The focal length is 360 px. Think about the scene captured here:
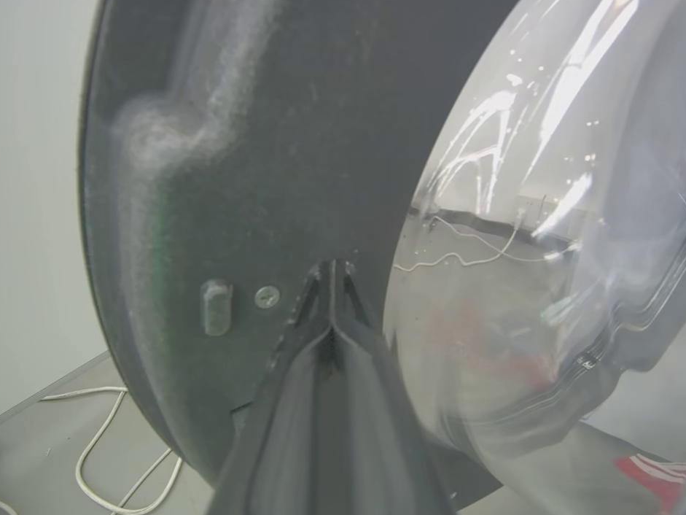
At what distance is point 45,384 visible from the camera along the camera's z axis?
72.5 centimetres

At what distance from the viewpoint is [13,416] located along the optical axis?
72.2 cm

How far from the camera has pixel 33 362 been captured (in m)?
0.69

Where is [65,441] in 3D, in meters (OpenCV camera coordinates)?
(-0.526, 0.349, 0.668)

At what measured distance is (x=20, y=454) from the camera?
2.127 feet

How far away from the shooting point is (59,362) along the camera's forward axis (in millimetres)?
726

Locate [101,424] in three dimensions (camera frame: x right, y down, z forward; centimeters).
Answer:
(-47.3, 32.8, 69.8)

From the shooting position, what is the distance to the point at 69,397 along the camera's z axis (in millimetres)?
758

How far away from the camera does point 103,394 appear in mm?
763

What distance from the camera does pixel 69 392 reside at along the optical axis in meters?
0.77

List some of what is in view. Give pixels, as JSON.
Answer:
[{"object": "white cable", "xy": [81, 465]}]
